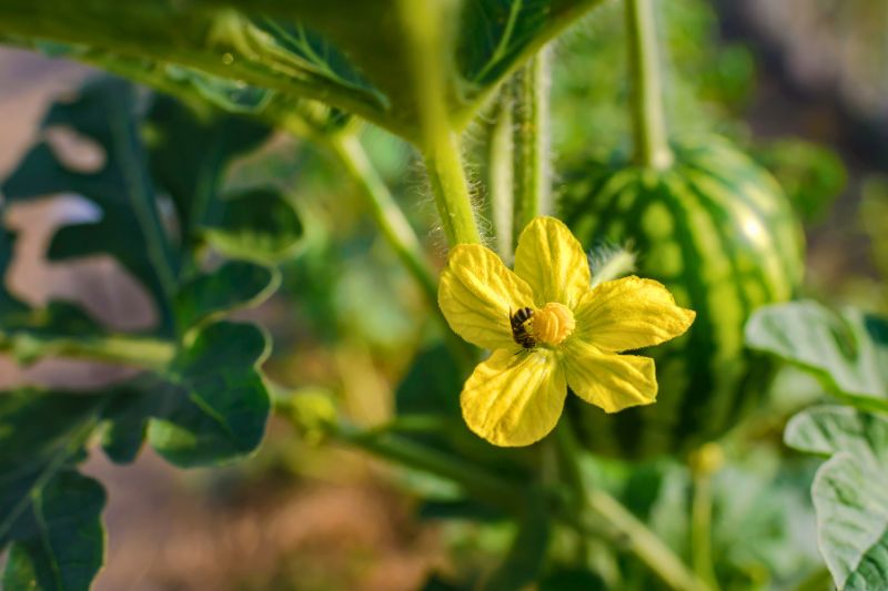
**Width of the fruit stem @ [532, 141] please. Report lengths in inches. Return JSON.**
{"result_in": 0.2}

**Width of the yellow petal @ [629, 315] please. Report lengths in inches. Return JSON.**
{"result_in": 0.4}

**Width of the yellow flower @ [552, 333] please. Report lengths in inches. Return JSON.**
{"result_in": 1.4}

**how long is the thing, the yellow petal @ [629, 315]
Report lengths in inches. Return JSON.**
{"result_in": 0.7}

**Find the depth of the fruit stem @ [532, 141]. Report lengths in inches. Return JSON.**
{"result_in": 9.1}

